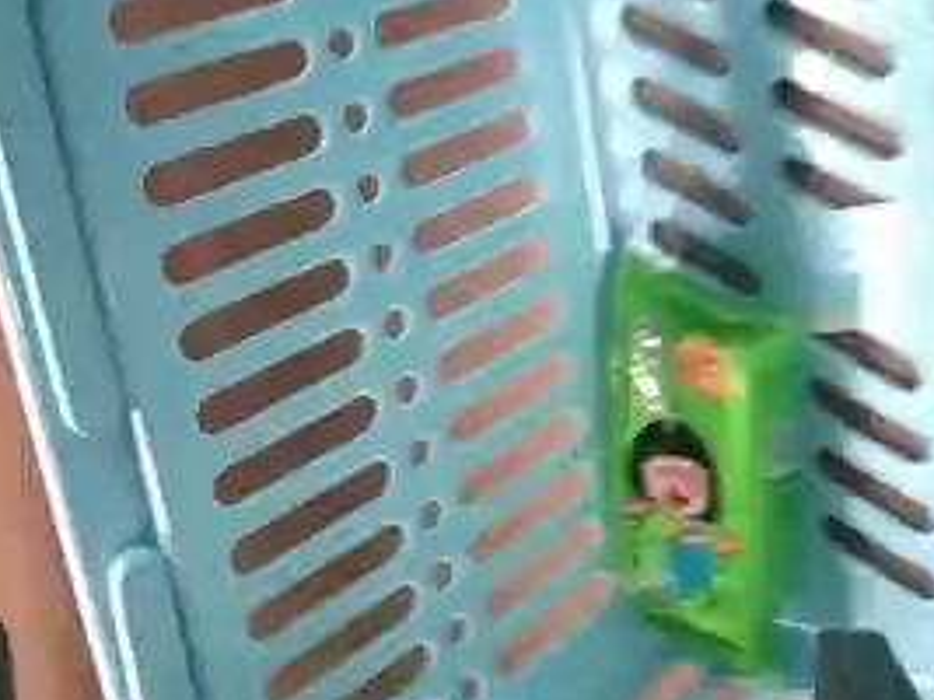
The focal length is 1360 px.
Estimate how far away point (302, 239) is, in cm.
33.6
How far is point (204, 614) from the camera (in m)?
0.325
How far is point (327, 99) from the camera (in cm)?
33.8
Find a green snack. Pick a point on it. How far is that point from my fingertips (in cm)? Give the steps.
Where the fingertips would meet: pixel (423, 641), depth ≈ 15.6 cm
Green snack: pixel (708, 369), depth ≈ 37.1 cm
Forward = object depth - fingertip depth = 37.1 - 15.6 = 21.5 cm
Right of the fingertips ≈ 6.6 cm
Down from the fingertips ≈ 0.1 cm
Distance = √(forward² + right² + down²) = √(21.5² + 6.6² + 0.1²) = 22.5 cm
